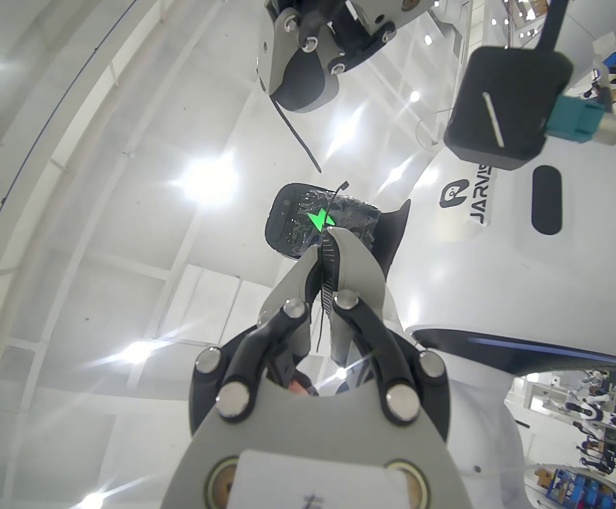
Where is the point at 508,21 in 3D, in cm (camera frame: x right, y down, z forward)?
(380.7, -457.0, 431.9)

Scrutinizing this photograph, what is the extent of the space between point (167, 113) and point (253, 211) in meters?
2.109

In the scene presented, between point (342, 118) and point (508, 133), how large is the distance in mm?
5201

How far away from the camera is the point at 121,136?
340.1 centimetres

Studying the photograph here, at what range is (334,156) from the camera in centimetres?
466.7

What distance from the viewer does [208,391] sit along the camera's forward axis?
6.5 centimetres

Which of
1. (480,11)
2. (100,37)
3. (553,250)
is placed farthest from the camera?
(480,11)

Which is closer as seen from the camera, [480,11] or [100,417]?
[100,417]

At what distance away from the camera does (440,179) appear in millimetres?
282

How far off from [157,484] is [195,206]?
474.5cm

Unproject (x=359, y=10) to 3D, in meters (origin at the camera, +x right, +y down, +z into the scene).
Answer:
(0.021, -0.133, 0.125)

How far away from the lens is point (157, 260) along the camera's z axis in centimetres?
353.9

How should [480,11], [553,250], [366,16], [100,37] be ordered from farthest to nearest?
[480,11] > [100,37] > [553,250] > [366,16]

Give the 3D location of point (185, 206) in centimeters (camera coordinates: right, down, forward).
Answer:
(-220.7, -63.2, 366.0)

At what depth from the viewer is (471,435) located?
22.6cm

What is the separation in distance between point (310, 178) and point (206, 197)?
1913 mm

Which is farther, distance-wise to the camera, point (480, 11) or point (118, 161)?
point (480, 11)

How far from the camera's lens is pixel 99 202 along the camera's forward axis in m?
3.279

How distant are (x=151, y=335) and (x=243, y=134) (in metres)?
3.686

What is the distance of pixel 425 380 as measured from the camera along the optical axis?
0.068m

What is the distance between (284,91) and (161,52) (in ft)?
17.639

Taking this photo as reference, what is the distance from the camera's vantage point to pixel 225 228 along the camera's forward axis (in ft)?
12.719

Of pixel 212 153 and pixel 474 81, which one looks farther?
pixel 212 153
